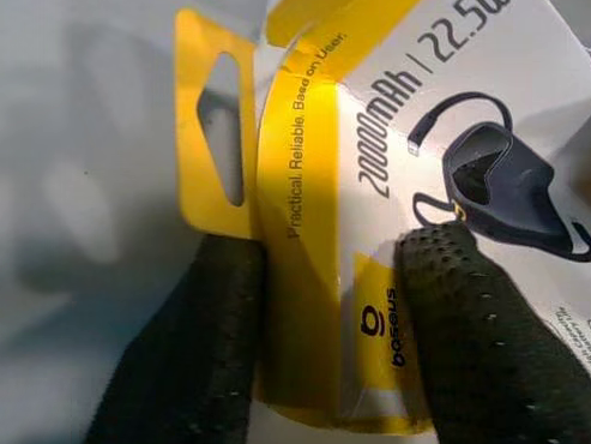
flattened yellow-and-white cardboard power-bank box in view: true
